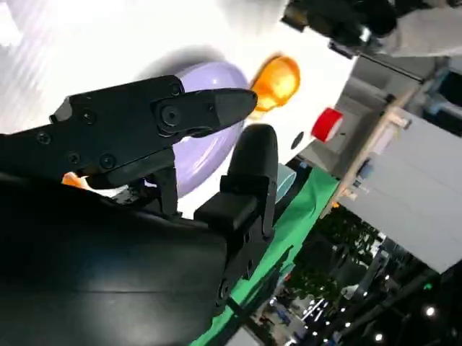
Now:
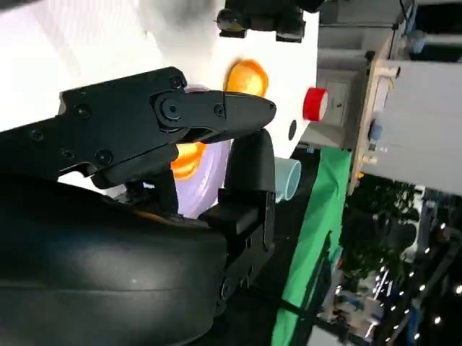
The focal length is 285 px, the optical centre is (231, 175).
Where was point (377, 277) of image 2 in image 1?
[312, 302]
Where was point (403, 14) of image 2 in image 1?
[434, 72]
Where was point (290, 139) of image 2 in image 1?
[292, 148]
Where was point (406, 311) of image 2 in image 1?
[325, 340]
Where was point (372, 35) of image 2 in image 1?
[398, 81]
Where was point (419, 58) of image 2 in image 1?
[430, 120]
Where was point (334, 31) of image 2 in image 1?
[368, 64]
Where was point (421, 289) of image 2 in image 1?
[346, 325]
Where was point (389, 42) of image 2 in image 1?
[411, 94]
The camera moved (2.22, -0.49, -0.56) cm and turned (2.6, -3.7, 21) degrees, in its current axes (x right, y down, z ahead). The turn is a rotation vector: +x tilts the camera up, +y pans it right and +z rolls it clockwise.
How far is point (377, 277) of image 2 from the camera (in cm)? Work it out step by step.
Match in image 1: (312, 302)
Lens distortion: small
Corrected for the turn = (312, 302) rotated by (-2.6, 3.7, -21) degrees = (378, 278)
Disparity in x = 378 - 377 = 1 px, too small to triangulate
Depth by eye ≈ 413.6 cm
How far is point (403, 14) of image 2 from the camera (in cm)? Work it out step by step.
Match in image 1: (434, 72)
Lens distortion: small
Corrected for the turn = (434, 72) rotated by (-2.6, 3.7, -21) degrees = (408, 12)
Disparity in x = 408 - 403 = 5 px, too small to triangulate
Depth by eye ≈ 205.8 cm
